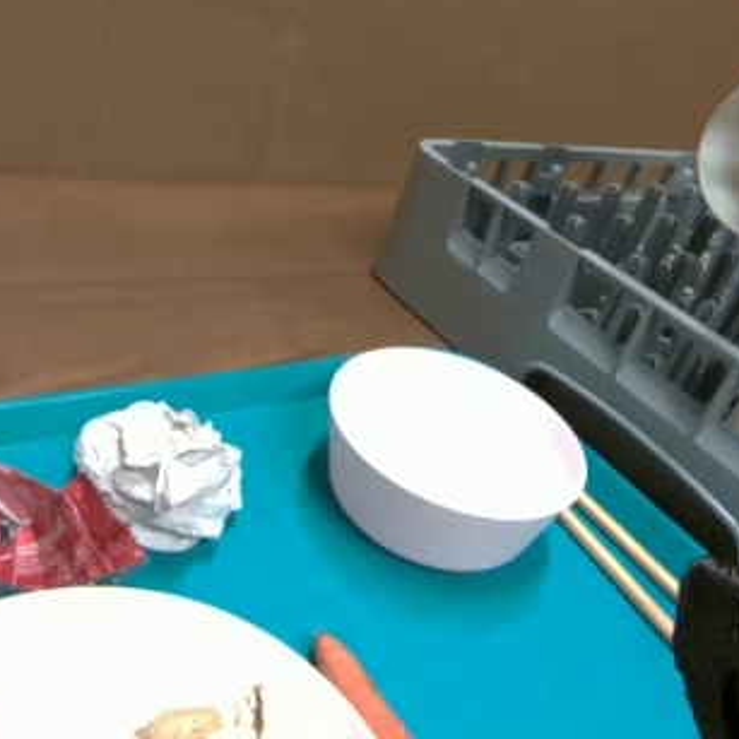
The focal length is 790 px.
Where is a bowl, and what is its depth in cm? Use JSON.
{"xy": [456, 451], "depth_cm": 35.5}
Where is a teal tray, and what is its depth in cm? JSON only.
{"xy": [513, 651], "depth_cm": 31.2}
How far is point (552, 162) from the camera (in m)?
0.63
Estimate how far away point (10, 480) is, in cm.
29.3
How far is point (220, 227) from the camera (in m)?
0.60
